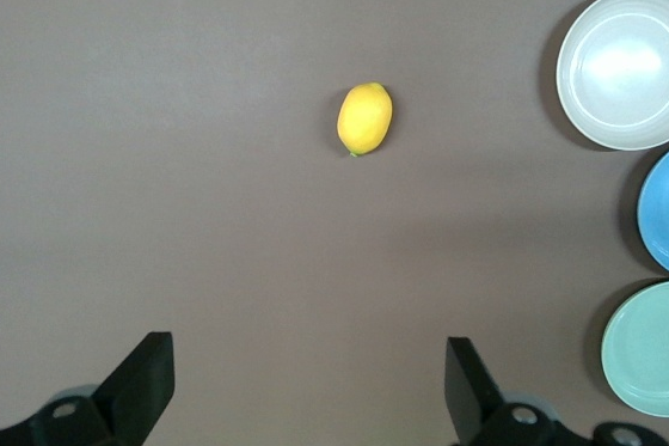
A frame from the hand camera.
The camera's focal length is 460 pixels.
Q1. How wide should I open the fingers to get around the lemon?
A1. 60 millimetres

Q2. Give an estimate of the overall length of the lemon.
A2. 90 millimetres

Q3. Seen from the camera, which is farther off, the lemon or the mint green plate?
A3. the mint green plate

